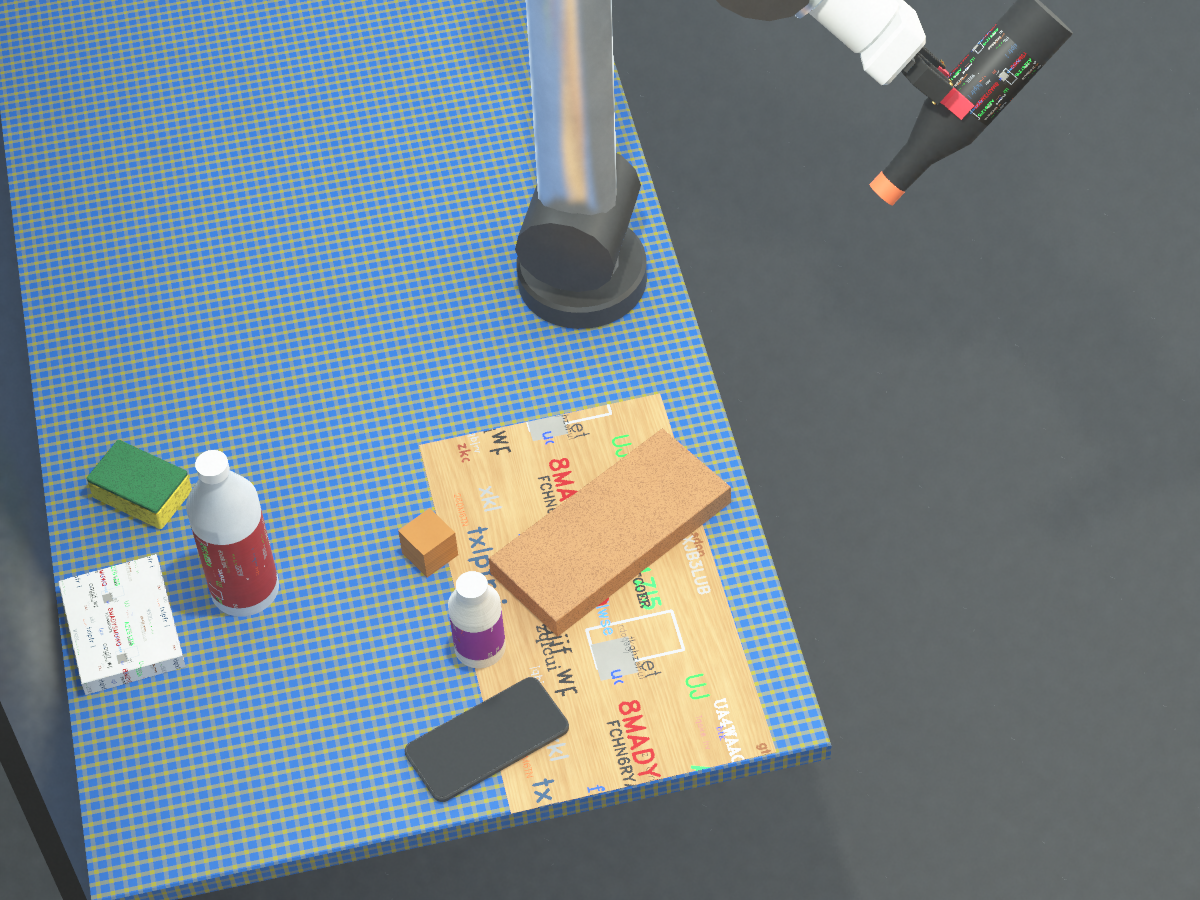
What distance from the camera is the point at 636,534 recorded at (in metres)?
2.544

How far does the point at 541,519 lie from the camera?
2558 mm

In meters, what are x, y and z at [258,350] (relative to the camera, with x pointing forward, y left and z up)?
(2.736, 0.364, 0.106)

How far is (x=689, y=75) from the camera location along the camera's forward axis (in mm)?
3965

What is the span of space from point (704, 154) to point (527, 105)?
964 millimetres

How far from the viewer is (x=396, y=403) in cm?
268.7

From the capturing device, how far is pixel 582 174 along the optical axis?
2581 mm

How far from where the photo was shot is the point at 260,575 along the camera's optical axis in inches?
98.36

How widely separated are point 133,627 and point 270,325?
407 mm

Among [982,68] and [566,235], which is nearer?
[982,68]

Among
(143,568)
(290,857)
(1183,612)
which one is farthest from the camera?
(1183,612)

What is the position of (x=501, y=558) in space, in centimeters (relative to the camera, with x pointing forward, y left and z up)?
(253.2, 9.7, -10.7)

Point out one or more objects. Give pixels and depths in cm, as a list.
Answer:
- sponge [139, 484]: 259.4 cm
- box [121, 624]: 251.1 cm

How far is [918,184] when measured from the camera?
3.816 meters

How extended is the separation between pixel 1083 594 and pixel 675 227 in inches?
33.08

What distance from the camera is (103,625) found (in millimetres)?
2511

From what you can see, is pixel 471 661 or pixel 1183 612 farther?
pixel 1183 612

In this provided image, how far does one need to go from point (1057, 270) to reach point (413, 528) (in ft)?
4.853
